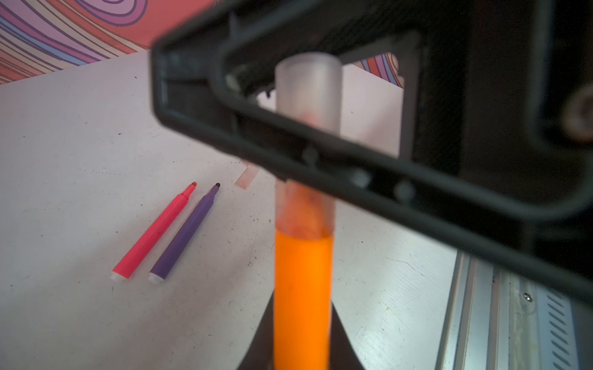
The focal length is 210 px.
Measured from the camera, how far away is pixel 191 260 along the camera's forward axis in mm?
226

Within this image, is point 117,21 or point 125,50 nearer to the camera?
point 117,21

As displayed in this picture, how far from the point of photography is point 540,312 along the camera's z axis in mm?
249

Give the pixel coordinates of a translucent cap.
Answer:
(308, 87)

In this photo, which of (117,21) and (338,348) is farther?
(117,21)

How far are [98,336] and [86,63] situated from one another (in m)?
0.51

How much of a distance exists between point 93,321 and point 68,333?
1.6cm

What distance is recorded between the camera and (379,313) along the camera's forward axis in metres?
0.22

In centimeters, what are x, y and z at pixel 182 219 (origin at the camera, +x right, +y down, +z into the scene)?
(-14.0, 4.4, 25.0)

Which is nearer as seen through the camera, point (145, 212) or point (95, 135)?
point (145, 212)

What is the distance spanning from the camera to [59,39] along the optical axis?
389 mm

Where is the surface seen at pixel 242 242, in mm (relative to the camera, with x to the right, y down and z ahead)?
(-66, 68, 246)

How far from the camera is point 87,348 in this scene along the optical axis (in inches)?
6.82

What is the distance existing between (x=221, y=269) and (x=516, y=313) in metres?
0.35

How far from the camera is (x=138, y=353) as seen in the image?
0.18 m

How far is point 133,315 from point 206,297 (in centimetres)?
6.2

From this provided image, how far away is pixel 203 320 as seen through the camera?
19.7cm

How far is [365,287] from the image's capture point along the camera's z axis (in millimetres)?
238

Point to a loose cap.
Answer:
(247, 176)

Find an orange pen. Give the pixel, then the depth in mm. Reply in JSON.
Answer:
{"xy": [301, 298], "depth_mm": 50}
